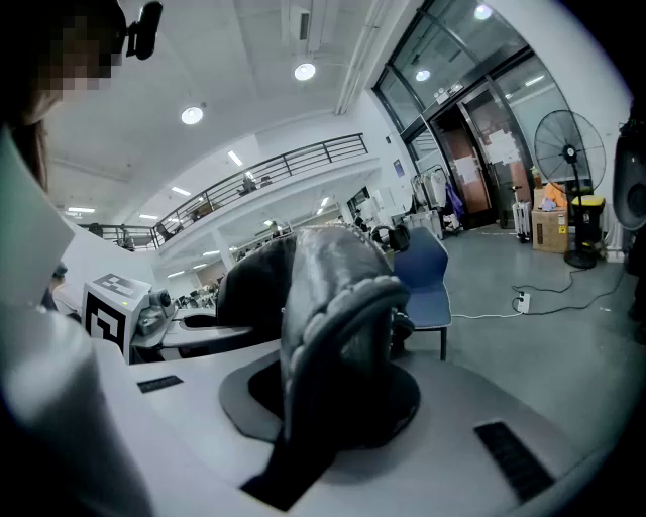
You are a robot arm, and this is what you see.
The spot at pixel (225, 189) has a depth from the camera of 4.03m.
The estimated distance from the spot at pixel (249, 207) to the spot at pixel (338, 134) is 3.74m.
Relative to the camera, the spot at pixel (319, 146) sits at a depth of 4.19m.
